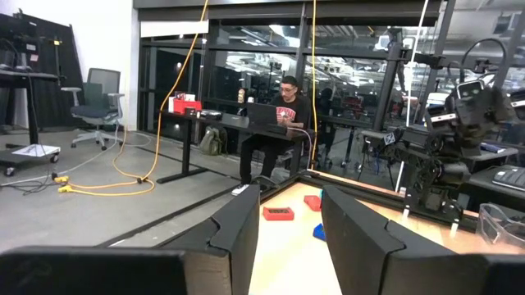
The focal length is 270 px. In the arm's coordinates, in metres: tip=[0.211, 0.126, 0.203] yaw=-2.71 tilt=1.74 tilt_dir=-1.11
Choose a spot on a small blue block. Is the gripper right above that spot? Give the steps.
Small blue block: at (317, 236)
Going straight down, the gripper lands: below the image
Error right in the image ~ 0.120 m
Error up in the image ~ 0.373 m
Image right, in the arm's axes = (cos(yaw), sin(yaw)) = (cos(-2.71), sin(-2.71)) = (-0.908, -0.418)
Image up, in the arm's axes = (-sin(yaw), cos(yaw)) = (0.418, -0.908)
Move = error right * image right + error up * image up = 0.120 * (-0.908, -0.418) + 0.373 * (0.418, -0.908) = (0.047, -0.389) m
Target = tip + move = (0.211, 0.126) + (0.047, -0.389) = (0.258, -0.263) m
Distance to move = sqrt(0.047**2 + (-0.389)**2) = 0.392 m
Lined up (within 0.02 m)? 0.392 >= 0.02, so no
